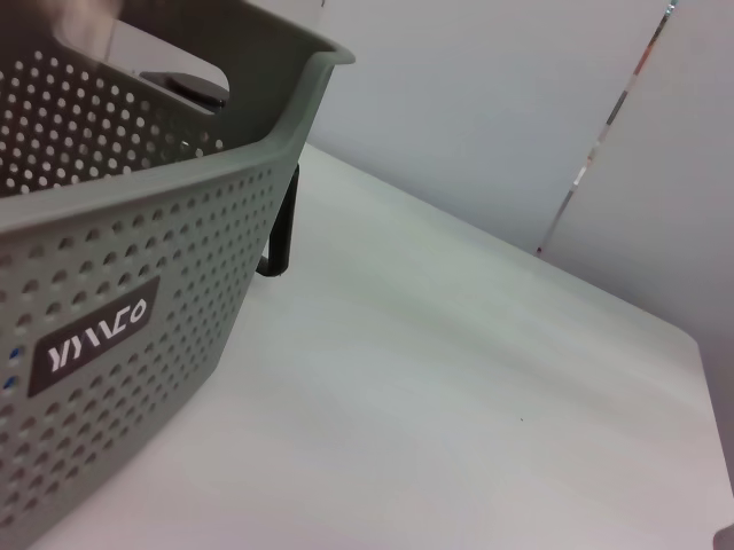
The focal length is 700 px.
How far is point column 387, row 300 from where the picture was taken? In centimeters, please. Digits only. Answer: 57.5
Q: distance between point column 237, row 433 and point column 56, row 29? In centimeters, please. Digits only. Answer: 24.7
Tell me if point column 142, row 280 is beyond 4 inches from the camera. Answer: yes
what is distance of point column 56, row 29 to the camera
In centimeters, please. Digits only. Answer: 39.6
